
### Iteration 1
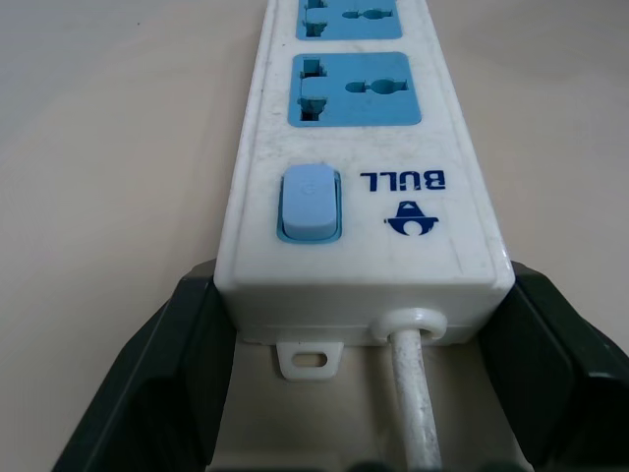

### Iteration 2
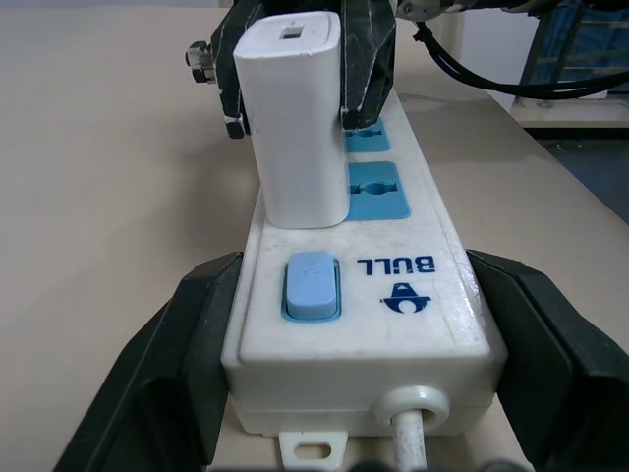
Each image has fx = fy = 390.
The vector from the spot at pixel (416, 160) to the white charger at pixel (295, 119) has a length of 0.064m.
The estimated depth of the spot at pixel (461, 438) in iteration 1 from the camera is 0.083m.
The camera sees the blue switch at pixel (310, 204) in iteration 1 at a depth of 0.077m.
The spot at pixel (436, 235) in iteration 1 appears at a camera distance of 0.075m.
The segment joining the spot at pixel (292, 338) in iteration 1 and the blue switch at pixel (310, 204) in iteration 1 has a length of 0.033m.
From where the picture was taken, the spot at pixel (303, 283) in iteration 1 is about 0.071m away.
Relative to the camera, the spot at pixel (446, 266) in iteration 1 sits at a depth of 0.071m.
